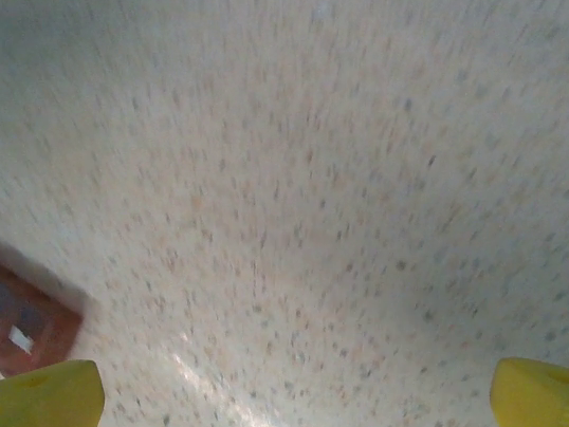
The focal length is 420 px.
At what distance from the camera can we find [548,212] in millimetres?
167

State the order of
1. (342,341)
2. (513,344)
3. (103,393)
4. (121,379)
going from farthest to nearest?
(121,379) → (342,341) → (513,344) → (103,393)

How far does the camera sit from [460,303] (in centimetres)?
17.1

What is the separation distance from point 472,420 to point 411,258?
69 millimetres

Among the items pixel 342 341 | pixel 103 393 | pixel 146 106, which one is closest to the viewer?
pixel 103 393

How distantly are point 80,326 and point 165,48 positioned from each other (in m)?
0.167

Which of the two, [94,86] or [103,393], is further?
[94,86]

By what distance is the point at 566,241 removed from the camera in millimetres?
163

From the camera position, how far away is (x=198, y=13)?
9.64 inches

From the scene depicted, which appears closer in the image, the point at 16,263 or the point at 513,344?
the point at 513,344

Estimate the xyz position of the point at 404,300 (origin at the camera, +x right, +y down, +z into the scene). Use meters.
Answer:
(0.052, 0.038, 0.178)

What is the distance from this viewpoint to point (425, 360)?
0.170 m

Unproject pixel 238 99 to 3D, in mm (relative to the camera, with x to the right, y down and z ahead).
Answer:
(-25, -61, 225)

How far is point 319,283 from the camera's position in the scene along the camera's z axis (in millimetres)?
191

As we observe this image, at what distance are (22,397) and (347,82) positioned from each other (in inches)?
7.22

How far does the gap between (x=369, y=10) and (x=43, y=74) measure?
21.3cm

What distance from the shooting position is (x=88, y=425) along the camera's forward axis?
0.287ft

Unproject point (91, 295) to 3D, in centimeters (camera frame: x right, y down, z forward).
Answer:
(-10.8, 4.6, 22.9)

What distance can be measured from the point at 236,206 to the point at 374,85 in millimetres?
91

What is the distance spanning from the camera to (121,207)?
0.235 metres

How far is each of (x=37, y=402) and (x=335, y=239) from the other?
5.54 inches

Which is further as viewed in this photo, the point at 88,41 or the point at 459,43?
the point at 88,41

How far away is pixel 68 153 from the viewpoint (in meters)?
0.255
